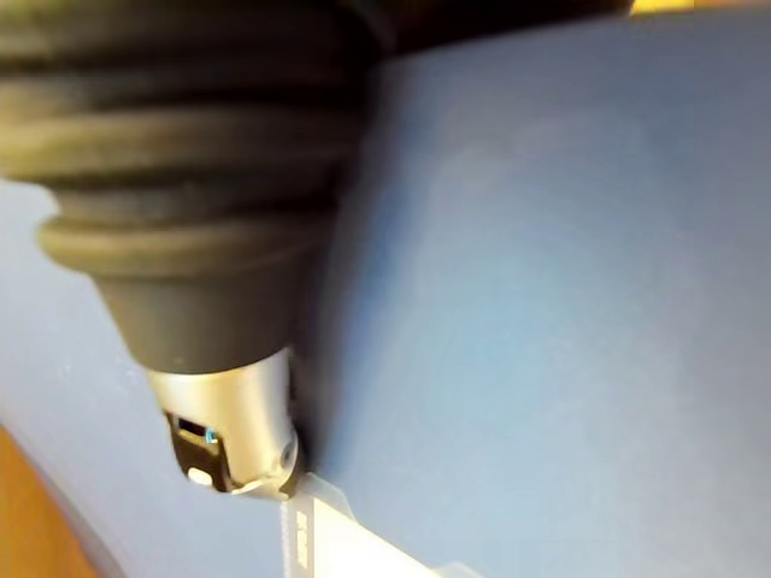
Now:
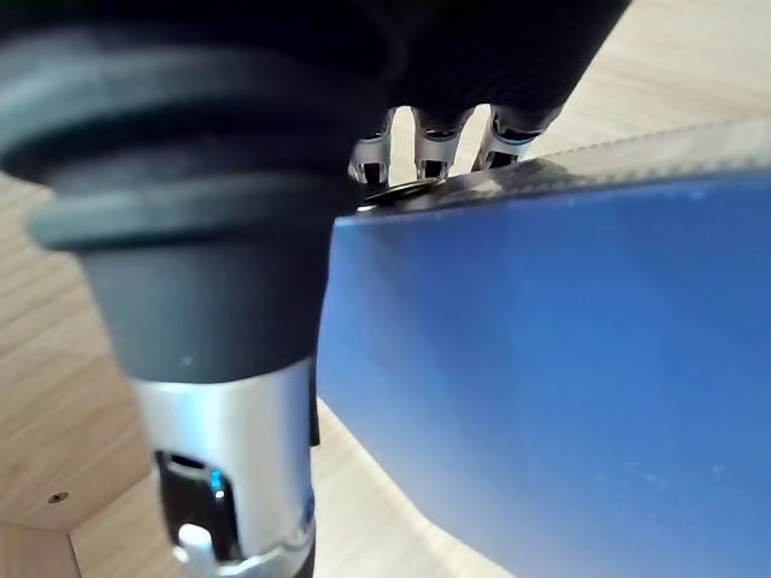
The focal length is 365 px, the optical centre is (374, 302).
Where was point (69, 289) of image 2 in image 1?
hidden
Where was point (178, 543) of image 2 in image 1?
on the gripper
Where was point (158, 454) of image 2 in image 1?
on the gripper
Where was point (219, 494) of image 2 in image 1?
moved
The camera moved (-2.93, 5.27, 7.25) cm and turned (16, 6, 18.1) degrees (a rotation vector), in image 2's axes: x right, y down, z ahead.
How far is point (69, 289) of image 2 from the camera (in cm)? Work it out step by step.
In image 1: hidden, so can't triangulate
Estimated depth ~ 24.6 cm
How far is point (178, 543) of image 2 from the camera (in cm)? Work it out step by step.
In image 1: it moves with the camera, so can't triangulate
Estimated depth ~ 7.7 cm
